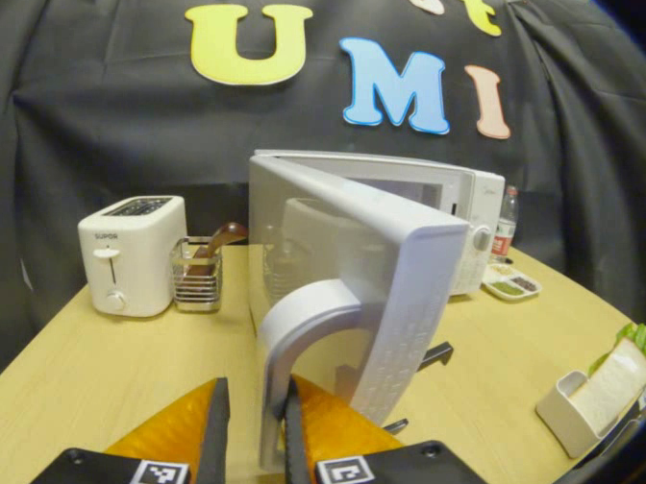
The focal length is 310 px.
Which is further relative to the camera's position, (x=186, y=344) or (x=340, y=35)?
(x=340, y=35)

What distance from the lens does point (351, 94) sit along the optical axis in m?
0.778

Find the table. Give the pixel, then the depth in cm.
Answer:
[91, 378], 26.0 cm

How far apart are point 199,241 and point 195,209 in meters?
0.234

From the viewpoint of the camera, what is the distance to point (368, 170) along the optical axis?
0.444 meters

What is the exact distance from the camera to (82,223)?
355 millimetres

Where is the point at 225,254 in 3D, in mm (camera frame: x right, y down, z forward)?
(-237, 37, 724)

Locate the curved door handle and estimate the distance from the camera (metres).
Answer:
(294,341), 0.107 metres

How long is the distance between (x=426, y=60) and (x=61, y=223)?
125.9cm

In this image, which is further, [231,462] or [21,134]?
[21,134]

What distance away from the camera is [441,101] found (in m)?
0.865

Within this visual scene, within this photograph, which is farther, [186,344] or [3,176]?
[3,176]

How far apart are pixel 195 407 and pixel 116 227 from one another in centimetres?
36.8

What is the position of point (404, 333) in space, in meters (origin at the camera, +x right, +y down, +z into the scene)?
(0.033, 0.039, 0.111)

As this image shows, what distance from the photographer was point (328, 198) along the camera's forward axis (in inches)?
5.64

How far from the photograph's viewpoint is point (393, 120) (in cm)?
84.2

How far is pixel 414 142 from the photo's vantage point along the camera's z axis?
0.884m

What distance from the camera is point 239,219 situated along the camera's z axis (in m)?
0.780

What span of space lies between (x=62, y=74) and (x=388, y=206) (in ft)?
3.020
